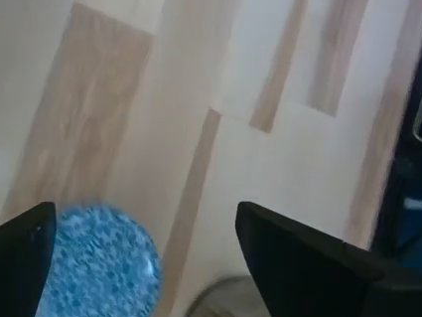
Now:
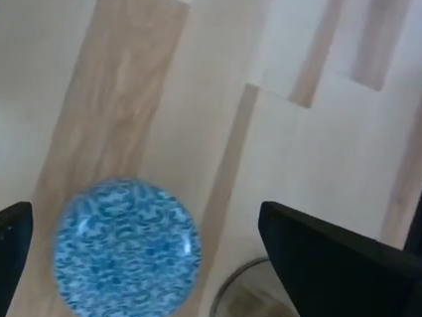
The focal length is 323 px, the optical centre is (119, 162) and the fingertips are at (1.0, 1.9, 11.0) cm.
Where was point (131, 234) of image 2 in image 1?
[91, 257]
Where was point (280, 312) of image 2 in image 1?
out of view
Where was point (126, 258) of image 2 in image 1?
[86, 281]
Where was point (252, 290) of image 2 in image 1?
[217, 311]
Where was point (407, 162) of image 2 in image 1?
[362, 185]
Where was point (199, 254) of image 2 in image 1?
[159, 277]
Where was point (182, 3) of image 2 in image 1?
[146, 34]
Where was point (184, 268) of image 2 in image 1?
[144, 291]
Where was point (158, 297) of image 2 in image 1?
out of view
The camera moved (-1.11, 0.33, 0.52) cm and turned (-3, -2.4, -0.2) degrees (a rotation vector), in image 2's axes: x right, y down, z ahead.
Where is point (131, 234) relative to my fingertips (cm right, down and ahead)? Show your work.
Same point in image 1: (91, 257)
Lens distortion: small
With the camera's turn undone = (91, 257) rotated by (3, 2.4, 0.2) degrees = (105, 239)
Shift in x = 105 - 131 = -26 px
Pixels from centre = 105 - 119 = -14 px
Depth = (focal length * move right - pixels from centre * move ahead) / shift = (323 * (-1.11) - (-14) * 0.52) / (-26) = (-358.53 - (-7.28)) / (-26) = -351.25 / (-26) = 13.5 cm
Right of the camera = (x - centre x) * depth / focal length = (131 - 119) * 13.5 / 323 = 0.5 cm
Down from the camera = (y - centre y) * depth / focal length = (234 - 162) * 13.5 / 323 = 3.0 cm
Offset = (right, down, depth) - fingertips = (0.5, 3.0, 13.5) - (1.0, 1.9, 11.0) = (-0.5, 1.1, 2.5) cm
Would closing now pinch that exact spot? no
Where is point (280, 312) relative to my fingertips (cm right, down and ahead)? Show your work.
Same point in image 1: out of view, so can't triangulate
Depth: about 15.0 cm
Right of the camera = (x - centre x) * depth / focal length = (280 - 119) * 15.0 / 323 = 7.5 cm
Down from the camera = (y - centre y) * depth / focal length = (312 - 162) * 15.0 / 323 = 7.0 cm
Offset = (right, down, depth) - fingertips = (7.5, 7.0, 15.0) - (1.0, 1.9, 11.0) = (6.5, 5.1, 4.0) cm
Would closing now pinch that exact spot? no
